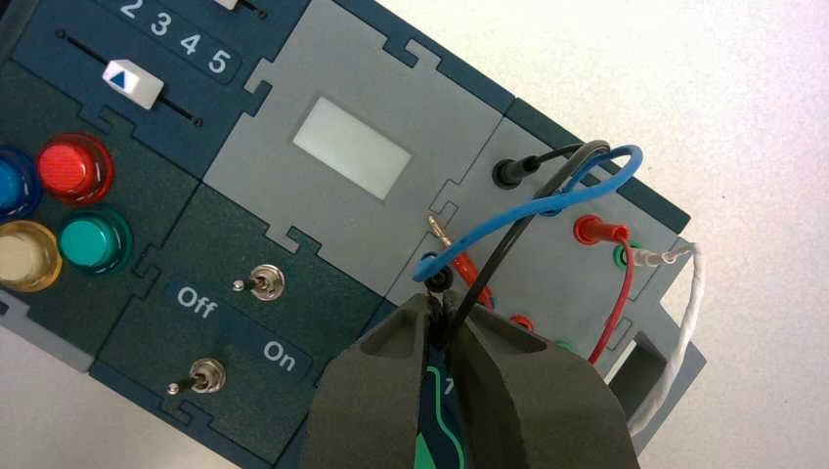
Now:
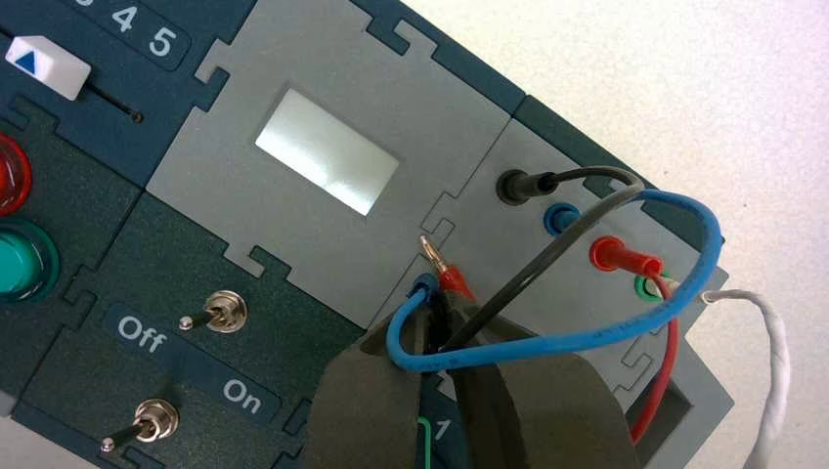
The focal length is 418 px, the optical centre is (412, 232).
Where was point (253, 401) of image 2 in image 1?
[289, 360]
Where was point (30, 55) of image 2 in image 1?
[121, 74]
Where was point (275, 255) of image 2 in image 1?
[308, 234]
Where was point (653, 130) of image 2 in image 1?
[636, 131]
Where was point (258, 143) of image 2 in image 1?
[295, 141]
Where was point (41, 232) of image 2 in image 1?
[119, 216]
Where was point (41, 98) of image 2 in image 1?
[122, 108]
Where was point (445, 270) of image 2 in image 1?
[450, 244]
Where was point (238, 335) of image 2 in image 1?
[276, 302]
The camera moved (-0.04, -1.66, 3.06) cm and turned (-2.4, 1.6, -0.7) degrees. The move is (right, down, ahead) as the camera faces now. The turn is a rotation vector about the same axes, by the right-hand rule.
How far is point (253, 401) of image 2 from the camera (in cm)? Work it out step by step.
In image 1: (289, 360)
Lens distortion: small
Without the rotation = (289, 360) rotated by (2.4, -1.6, 0.7) degrees = (276, 341)
Parallax in y = 341 - 401 = -60 px
Pixels from centre = 341 - 232 = 109 px
Depth = (focal length * move down - pixels from centre * move ahead) / parallax = (418 * (-1.66) - 109 * 3.06) / (-60) = (-693.88 - 333.54) / (-60) = -1027.42 / (-60) = 17.1 cm
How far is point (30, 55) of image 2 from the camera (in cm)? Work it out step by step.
In image 1: (121, 74)
Lens distortion: small
Without the rotation = (121, 74) rotated by (2.4, -1.6, 0.7) degrees = (100, 46)
Parallax in x = 100 - 30 = 70 px
Pixels from centre = 100 - 412 = -312 px
Depth = (focal length * move right - pixels from centre * move ahead) / parallax = (418 * (-0.04) - (-312) * 3.06) / 70 = (-16.72 - (-954.72)) / 70 = 938 / 70 = 13.4 cm
